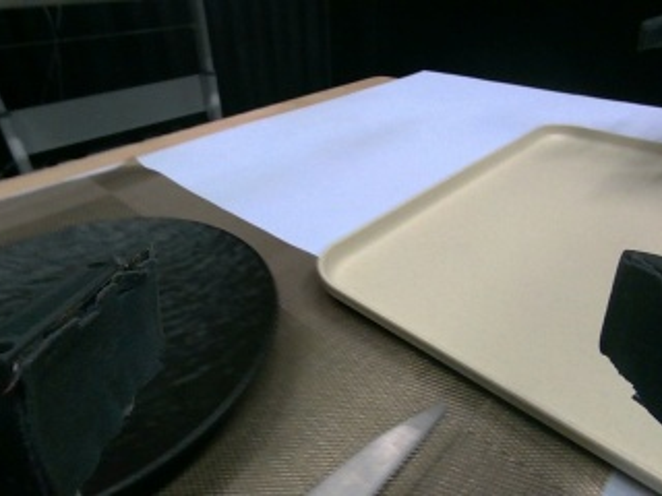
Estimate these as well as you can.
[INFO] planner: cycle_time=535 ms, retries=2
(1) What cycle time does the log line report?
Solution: The log line reports a cycle time of 535 ms.
(2) depth of the point at (x=3, y=294)
Solution: 10.0 inches
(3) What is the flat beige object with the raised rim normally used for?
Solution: It is normally used for carrying or serving food and other items.
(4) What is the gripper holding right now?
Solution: The gripper isn't holding anything; its jaws are open.
(5) How far back from the point at (x=478, y=337) is the point at (x=530, y=205) along the optical axis?
Solution: 4.7 inches
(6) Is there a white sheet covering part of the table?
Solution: Yes, there is.
(7) Which one's nearer, the plate at (x=212, y=300) or the point at (x=480, y=141)?
Solution: the plate at (x=212, y=300)
(8) depth of the point at (x=590, y=110)
Solution: 22.5 inches
